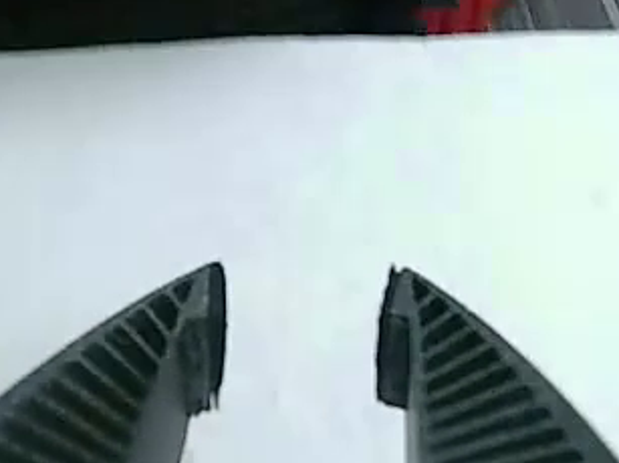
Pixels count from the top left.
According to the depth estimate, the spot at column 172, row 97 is 439 mm from the camera.
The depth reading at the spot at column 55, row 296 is 373 mm.
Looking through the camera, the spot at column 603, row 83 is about 444 mm away.
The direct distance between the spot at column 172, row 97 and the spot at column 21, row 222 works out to 96 mm.
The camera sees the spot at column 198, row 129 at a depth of 426 mm.
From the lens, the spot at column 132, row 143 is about 421 mm away.
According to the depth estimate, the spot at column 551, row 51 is 457 mm from the camera.
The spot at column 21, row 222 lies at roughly 395 mm from the camera.
